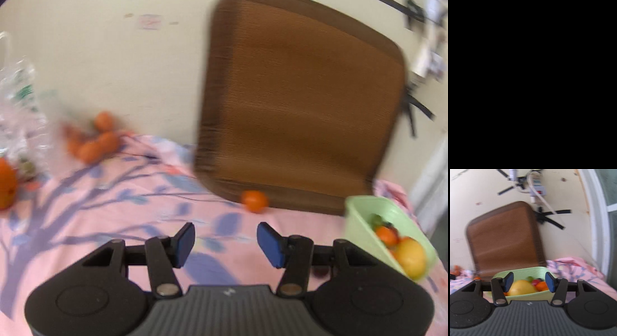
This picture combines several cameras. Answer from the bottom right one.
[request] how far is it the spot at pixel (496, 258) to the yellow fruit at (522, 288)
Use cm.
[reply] Around 29.1 cm
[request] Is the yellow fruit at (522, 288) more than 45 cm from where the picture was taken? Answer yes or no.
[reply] No
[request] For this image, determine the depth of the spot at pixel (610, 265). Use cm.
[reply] Around 29.8 cm
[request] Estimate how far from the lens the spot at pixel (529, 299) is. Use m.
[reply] Around 0.181 m
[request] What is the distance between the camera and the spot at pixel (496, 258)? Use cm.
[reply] Around 43.6 cm
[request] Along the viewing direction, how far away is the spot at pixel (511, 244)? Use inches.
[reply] Around 16.4 in
